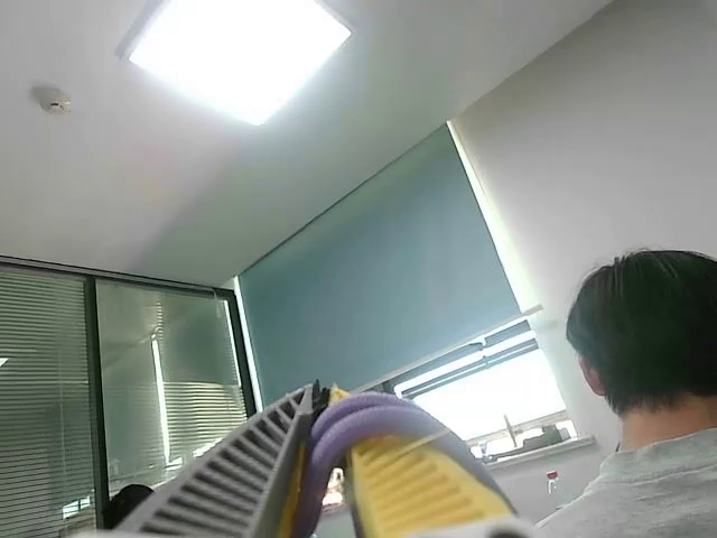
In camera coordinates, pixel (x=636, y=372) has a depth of 567 millimetres.
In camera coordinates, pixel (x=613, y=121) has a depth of 1864 millimetres.
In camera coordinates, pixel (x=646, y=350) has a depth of 559 millimetres.
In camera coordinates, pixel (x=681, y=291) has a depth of 561 millimetres.
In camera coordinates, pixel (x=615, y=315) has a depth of 591 millimetres.
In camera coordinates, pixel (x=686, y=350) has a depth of 540 millimetres.
